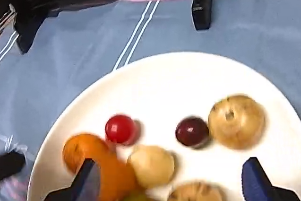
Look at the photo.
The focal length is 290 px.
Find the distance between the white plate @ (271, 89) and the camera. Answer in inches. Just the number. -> 9.0
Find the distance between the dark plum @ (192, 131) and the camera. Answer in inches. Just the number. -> 9.3
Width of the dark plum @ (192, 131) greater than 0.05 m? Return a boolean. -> False
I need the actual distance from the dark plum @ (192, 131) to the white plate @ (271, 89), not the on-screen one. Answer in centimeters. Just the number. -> 7.4
